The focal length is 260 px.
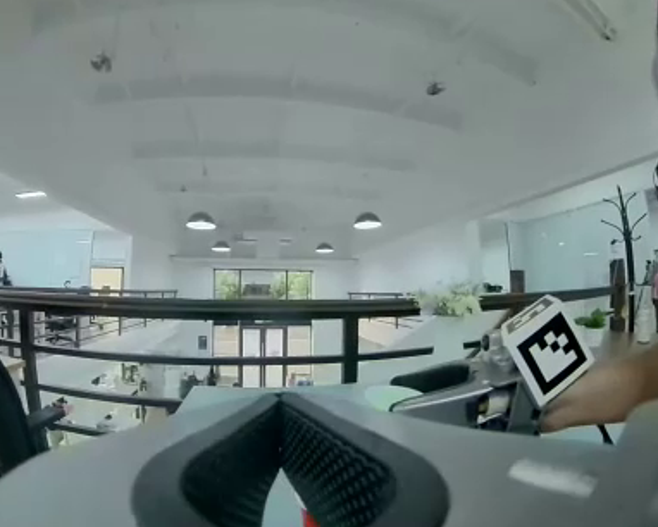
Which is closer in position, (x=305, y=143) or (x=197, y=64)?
(x=197, y=64)

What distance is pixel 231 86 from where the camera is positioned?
2.927 metres

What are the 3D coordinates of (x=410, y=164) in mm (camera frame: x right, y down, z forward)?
(1720, -2018, 5246)

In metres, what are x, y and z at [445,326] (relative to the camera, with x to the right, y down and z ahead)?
(0.318, 0.167, 0.691)

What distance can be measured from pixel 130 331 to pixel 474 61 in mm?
7139

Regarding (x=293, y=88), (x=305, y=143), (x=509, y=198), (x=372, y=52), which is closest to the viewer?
(x=372, y=52)

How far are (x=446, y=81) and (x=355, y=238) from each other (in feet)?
14.487

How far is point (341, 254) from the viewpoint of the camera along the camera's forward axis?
693.0 cm

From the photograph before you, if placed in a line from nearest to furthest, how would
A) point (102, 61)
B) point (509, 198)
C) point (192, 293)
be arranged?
1. point (102, 61)
2. point (509, 198)
3. point (192, 293)

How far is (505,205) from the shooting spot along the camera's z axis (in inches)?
148.62

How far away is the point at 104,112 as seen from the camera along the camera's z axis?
262.3 cm

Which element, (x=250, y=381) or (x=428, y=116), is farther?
(x=250, y=381)

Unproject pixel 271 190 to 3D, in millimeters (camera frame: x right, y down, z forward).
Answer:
(-1219, -1611, 5463)

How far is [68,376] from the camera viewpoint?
1998mm

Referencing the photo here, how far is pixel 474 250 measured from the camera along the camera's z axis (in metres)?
4.568

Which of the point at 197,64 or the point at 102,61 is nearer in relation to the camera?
the point at 102,61

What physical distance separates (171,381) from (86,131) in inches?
262.87

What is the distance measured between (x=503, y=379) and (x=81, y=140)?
4.405 meters

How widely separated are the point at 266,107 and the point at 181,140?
5.528ft

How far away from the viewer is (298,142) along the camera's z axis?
4358 millimetres

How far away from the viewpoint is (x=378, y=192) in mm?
6102

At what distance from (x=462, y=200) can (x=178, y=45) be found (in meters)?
4.913

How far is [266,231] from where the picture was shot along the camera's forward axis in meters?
6.393
